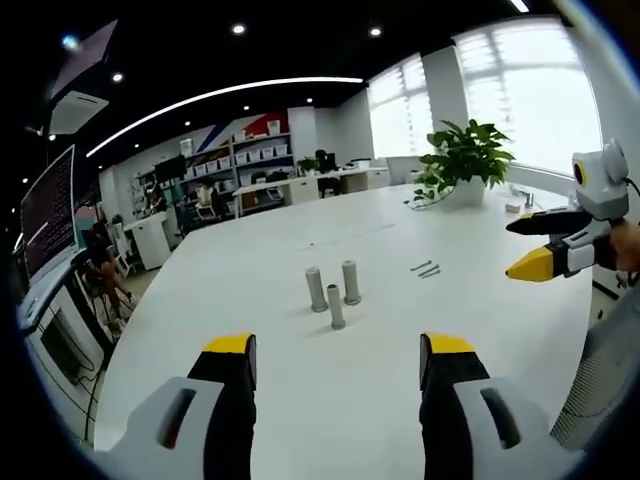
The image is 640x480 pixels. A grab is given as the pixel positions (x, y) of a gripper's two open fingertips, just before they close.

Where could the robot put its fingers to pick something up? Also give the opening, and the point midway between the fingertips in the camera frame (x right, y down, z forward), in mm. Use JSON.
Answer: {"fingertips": [[340, 278], [361, 285]], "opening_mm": 38, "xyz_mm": [25, 55, 299]}

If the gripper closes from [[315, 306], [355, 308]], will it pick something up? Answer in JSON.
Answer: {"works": true}

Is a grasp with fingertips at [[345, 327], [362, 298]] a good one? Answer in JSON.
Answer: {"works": false, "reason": "misses"}

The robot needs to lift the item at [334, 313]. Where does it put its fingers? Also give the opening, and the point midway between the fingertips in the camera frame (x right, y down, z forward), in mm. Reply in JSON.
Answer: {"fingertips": [[323, 314], [346, 301]], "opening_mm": 36, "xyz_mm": [3, 81, 258]}

